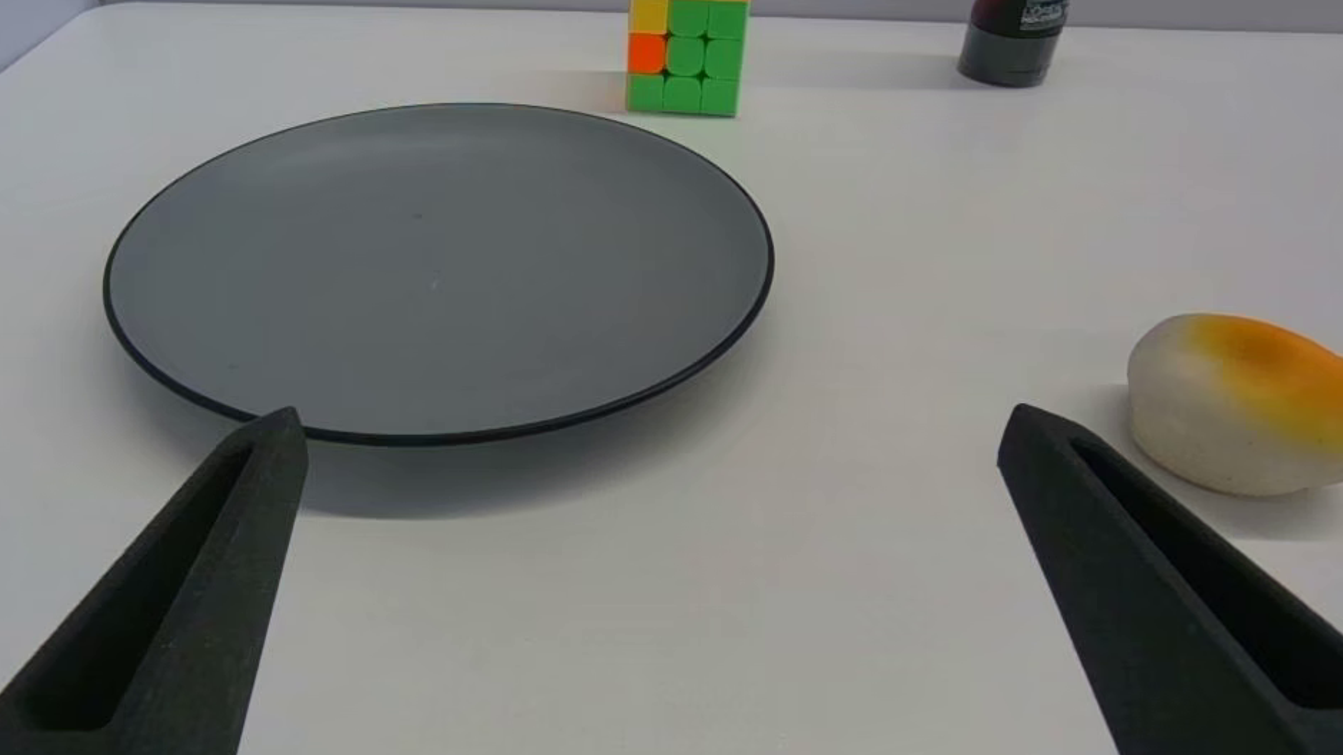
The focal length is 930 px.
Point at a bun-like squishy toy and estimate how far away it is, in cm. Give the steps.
Position in the image: (1257, 402)
Opposite edges: (1226, 494), (1282, 327)
Size in the image = √((1282 − 1226)² + (494 − 327)²) = 176 px
Physical size ≈ 5.0 cm
Depth = focal length × physical size / size in the image = 930 × 5.0 / 176 = 26.4 cm
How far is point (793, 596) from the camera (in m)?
0.232
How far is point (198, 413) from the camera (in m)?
0.281
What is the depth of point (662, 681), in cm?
21.2
